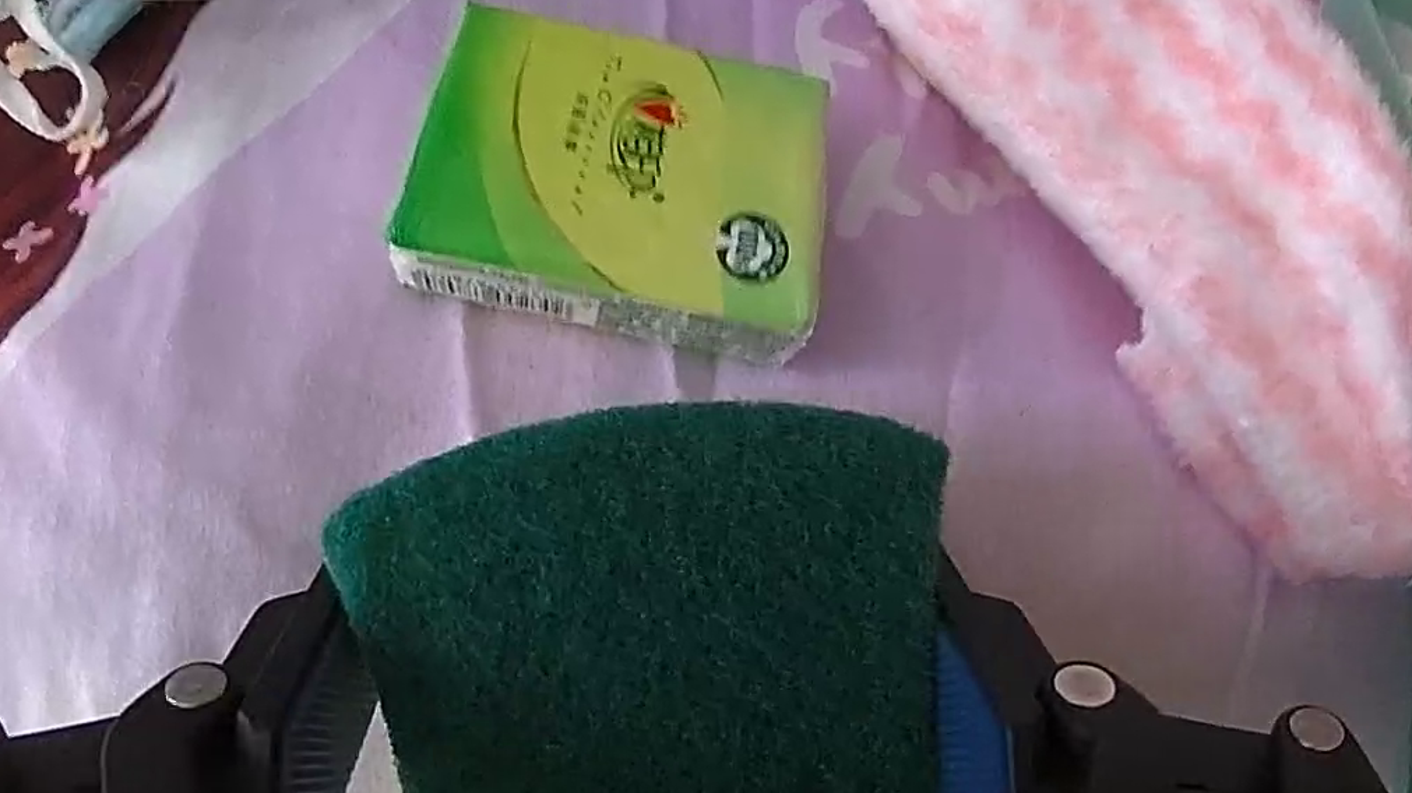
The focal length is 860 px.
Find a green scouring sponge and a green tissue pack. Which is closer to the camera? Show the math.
Green scouring sponge: at (652, 640), depth ≈ 8.6 cm
Green tissue pack: at (599, 179), depth ≈ 12.7 cm
Depths: 8.6 < 12.7
Answer: green scouring sponge
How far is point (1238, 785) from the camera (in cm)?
5.7
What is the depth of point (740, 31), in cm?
17.1
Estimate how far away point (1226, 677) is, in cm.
12.1
